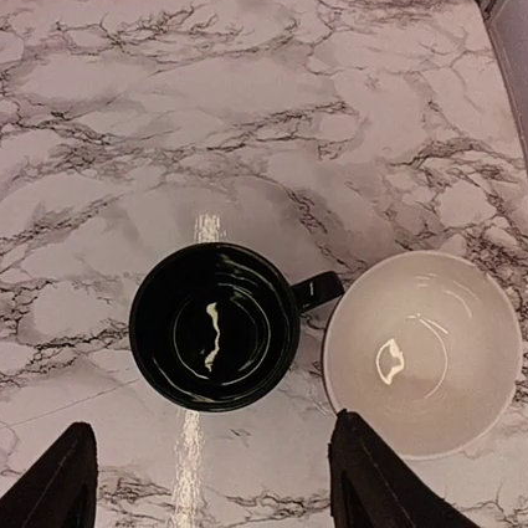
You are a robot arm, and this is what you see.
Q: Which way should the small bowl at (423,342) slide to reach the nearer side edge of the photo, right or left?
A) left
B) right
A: B) right
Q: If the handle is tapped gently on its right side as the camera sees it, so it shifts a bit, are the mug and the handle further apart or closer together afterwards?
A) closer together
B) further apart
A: A) closer together
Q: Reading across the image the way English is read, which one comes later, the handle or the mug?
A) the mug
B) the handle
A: B) the handle
